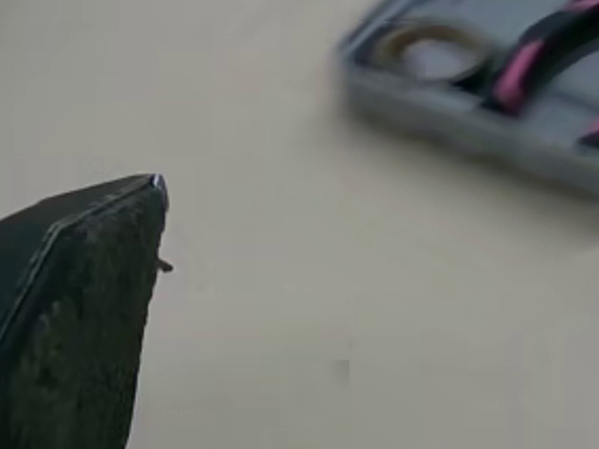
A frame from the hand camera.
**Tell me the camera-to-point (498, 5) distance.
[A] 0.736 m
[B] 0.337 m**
[B] 0.337 m

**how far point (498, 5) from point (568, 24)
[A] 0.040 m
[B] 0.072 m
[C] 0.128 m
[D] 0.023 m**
[A] 0.040 m

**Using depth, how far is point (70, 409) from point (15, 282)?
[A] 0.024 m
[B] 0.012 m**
[B] 0.012 m

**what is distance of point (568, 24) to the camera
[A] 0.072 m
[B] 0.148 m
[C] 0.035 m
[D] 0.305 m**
[D] 0.305 m

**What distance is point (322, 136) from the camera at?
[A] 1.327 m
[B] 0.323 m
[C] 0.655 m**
[B] 0.323 m

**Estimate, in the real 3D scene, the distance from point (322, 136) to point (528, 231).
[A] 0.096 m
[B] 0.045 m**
[A] 0.096 m

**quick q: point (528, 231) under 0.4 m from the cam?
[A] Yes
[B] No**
[A] Yes

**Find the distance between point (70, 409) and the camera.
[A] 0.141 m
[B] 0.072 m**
[B] 0.072 m

